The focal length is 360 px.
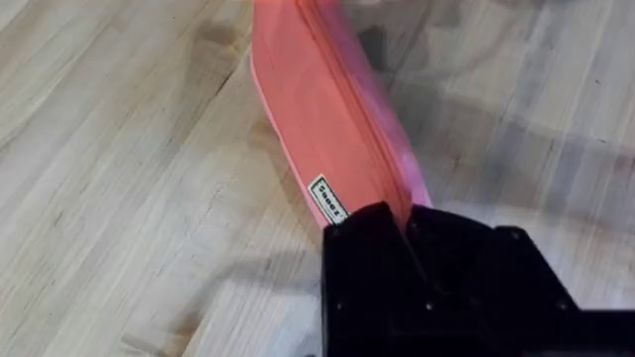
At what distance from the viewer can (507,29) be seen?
0.329 m

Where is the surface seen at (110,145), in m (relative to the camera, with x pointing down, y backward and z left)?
(-0.031, -0.309, 0.174)

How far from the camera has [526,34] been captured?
326mm

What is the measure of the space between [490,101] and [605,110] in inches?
3.68

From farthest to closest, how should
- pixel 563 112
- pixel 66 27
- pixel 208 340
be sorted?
pixel 66 27 > pixel 563 112 > pixel 208 340

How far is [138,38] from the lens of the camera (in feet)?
1.121

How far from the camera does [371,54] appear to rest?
32.6 centimetres

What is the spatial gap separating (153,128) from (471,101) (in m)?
0.274

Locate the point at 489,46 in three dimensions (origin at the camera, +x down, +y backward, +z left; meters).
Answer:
(-0.122, -0.324, -0.157)

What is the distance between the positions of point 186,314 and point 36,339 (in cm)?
11.0

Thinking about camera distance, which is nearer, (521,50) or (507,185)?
(507,185)

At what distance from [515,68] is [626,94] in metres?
0.092

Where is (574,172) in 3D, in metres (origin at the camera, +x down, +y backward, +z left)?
(-0.008, -0.286, -0.206)

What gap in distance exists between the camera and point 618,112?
0.300 meters

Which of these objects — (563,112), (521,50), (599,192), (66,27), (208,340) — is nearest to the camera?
(208,340)

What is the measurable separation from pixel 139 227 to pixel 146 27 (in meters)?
0.195

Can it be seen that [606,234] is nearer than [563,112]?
Yes

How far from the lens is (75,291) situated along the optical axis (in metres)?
0.272

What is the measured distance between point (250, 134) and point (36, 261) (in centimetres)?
19.3

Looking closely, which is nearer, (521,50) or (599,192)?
(599,192)

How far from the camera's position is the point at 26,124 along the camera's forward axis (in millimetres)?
318

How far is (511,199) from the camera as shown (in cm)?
28.1

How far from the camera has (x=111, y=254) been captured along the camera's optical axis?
0.280 m
